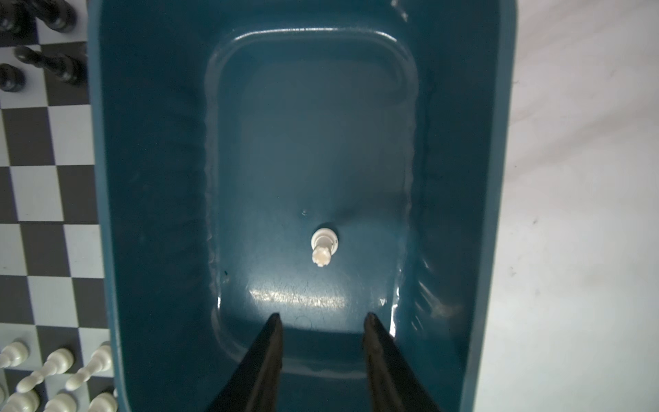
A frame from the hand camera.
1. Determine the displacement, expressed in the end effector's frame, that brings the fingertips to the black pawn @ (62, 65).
Move the gripper 15.4 centimetres left, 9.1 centimetres up and 9.7 centimetres forward.
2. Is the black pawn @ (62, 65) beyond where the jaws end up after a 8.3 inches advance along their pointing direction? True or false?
false
